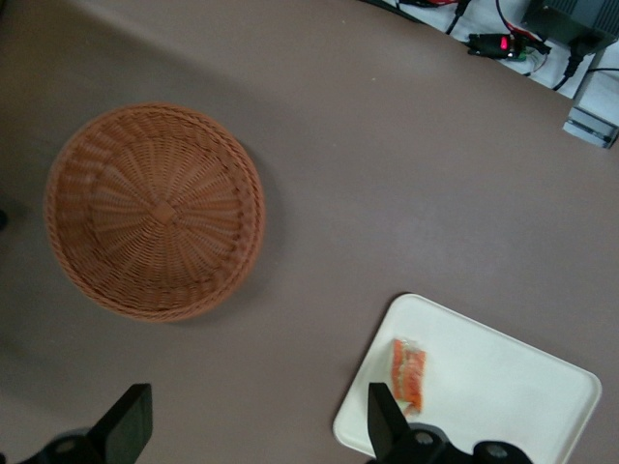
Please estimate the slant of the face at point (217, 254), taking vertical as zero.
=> 87°
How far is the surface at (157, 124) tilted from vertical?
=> 35°
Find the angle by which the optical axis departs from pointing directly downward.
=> 4°
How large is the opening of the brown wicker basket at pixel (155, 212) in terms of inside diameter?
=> 0.275 m
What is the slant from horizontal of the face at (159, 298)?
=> 48°
